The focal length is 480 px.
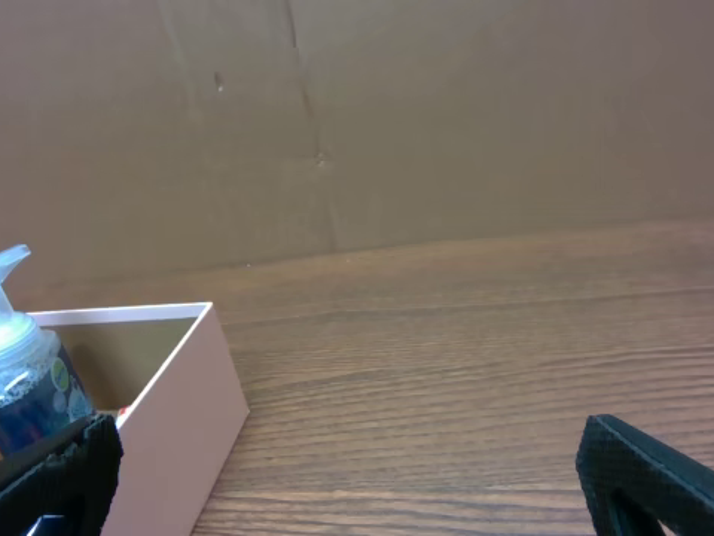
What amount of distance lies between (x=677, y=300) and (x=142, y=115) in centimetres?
60.6

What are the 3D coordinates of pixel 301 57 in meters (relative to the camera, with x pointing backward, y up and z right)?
(-0.534, 0.235, -0.062)

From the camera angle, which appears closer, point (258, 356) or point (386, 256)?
point (258, 356)

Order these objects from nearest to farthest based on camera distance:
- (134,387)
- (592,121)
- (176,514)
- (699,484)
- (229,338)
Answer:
(699,484)
(176,514)
(134,387)
(229,338)
(592,121)

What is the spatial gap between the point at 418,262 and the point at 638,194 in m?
0.27

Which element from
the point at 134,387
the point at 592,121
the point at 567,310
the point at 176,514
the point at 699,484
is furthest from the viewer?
the point at 592,121

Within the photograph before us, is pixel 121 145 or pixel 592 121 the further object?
pixel 121 145

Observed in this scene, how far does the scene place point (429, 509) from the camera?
0.948ft

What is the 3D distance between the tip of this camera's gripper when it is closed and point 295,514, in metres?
0.24

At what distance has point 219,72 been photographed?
54.7cm

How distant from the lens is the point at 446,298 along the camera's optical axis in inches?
19.77

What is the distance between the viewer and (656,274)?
480mm

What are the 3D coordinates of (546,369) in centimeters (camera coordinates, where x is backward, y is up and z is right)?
(-38.2, -8.0, 14.9)

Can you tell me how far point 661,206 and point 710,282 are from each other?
15.7 centimetres

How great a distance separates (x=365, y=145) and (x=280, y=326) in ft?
0.78

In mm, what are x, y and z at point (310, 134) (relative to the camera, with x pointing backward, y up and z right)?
(-574, 159, -56)

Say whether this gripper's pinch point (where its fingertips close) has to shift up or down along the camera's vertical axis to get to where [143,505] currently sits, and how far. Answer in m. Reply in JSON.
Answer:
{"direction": "down", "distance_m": 0.092}

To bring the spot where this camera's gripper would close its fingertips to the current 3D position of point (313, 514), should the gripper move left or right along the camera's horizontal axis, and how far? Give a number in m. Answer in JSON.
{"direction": "left", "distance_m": 0.024}

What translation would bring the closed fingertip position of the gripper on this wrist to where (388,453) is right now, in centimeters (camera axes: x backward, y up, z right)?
(-23.7, -9.2, 2.5)

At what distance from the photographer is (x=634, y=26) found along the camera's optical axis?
19.64 inches

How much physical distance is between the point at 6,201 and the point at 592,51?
0.76 m

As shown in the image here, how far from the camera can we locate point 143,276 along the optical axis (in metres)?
0.68

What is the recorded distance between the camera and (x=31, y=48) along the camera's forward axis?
54.8 cm

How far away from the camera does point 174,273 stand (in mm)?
672

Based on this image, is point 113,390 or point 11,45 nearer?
point 113,390

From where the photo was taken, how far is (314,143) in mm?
579

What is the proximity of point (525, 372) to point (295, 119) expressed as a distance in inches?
14.85
